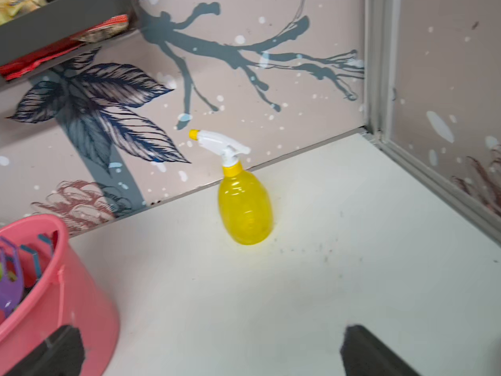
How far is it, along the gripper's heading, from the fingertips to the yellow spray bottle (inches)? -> 11.6
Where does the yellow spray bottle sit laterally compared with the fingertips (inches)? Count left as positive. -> -1.8
